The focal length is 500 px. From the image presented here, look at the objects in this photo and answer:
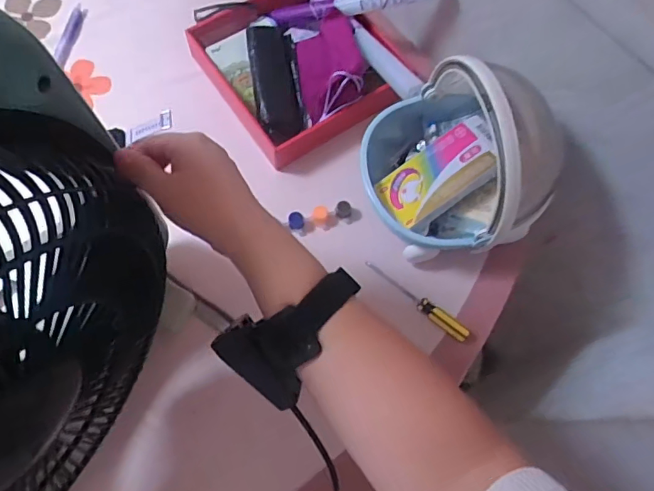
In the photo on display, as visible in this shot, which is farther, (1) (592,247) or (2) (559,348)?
(2) (559,348)

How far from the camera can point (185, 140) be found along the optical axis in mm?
344

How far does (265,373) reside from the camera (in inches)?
13.76

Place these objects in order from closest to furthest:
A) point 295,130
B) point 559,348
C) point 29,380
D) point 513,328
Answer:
point 29,380, point 295,130, point 559,348, point 513,328

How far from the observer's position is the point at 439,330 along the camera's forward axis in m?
0.55

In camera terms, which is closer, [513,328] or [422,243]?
[422,243]

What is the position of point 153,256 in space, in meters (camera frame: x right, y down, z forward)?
(-0.132, 0.008, 0.379)

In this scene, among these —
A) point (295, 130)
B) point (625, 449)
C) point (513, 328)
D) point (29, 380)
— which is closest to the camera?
point (29, 380)

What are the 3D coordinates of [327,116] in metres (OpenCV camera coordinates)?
(0.000, -0.156, 0.602)

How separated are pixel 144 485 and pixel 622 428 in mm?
480

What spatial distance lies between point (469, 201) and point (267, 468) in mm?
372

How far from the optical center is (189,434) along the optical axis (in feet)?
1.76

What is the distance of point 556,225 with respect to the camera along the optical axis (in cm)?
84.2

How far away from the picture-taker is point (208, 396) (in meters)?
0.55

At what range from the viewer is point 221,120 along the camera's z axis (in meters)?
0.63

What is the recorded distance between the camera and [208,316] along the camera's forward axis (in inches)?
21.69

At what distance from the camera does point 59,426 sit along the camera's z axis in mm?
334

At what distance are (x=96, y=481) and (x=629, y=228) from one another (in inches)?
26.69

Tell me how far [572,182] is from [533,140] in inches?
12.35

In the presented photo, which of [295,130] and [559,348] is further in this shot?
[559,348]

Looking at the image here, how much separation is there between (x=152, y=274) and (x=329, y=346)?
162mm

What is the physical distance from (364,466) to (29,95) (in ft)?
0.96

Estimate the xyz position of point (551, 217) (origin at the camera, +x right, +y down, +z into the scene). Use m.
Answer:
(0.383, -0.048, 0.848)
